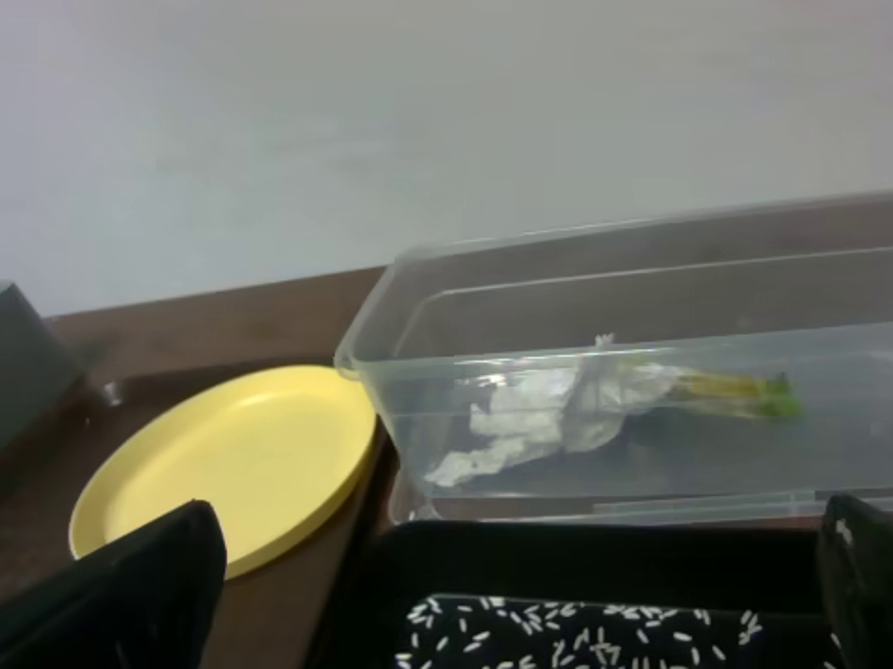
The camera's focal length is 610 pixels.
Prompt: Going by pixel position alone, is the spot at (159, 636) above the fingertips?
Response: No.

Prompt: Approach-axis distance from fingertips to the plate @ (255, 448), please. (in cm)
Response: Approximately 26.1 cm.

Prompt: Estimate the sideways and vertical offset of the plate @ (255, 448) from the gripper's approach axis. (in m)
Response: Left: 0.171 m, down: 0.168 m.

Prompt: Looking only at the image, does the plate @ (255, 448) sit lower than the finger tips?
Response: No.

